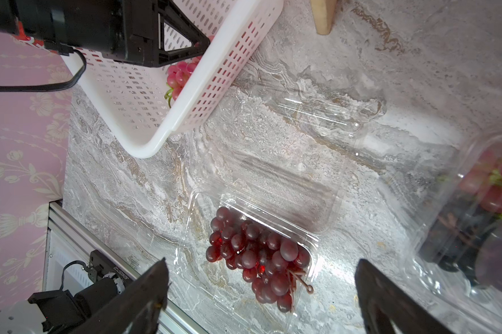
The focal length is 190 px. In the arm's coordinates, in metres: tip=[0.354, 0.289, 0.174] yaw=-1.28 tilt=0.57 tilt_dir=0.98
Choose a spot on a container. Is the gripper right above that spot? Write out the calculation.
Container: at (125, 89)
Spot straight below the gripper: (306, 200)
Error right in the image ≈ -0.233 m
Error up in the image ≈ 0.136 m
Image right, in the arm's axes = (cos(yaw), sin(yaw)) = (cos(-1.28), sin(-1.28)) = (0.287, -0.958)
Image up, in the arm's axes = (-sin(yaw), cos(yaw)) = (0.958, 0.287)
Move = error right · image right + error up · image up = -0.233 · (0.287, -0.958) + 0.136 · (0.958, 0.287) = (0.063, 0.262) m
Goal = tip + move = (0.354, 0.289) + (0.063, 0.262) = (0.417, 0.551) m
Distance to move = √(0.063² + 0.262²) = 0.269 m
Lined up (within 0.02 m)? 0.269 ≥ 0.02, so no
